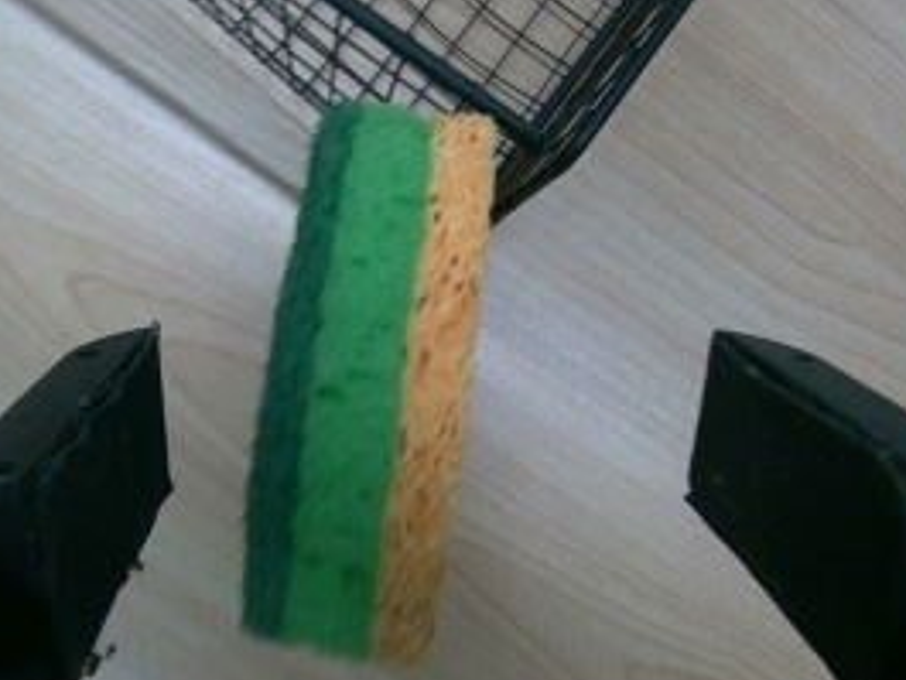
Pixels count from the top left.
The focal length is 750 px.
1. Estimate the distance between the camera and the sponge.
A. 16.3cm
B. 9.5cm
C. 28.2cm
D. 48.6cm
B
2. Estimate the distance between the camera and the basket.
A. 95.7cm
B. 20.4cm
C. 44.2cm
B
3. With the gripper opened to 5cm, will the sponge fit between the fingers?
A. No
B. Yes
B
